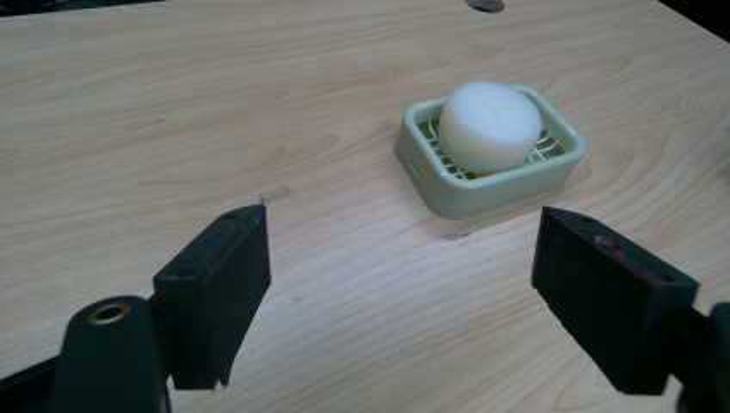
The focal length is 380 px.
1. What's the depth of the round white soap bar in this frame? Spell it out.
Twenty-four centimetres
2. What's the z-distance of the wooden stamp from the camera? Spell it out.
Not in view
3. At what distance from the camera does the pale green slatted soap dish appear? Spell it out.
Twenty-four centimetres
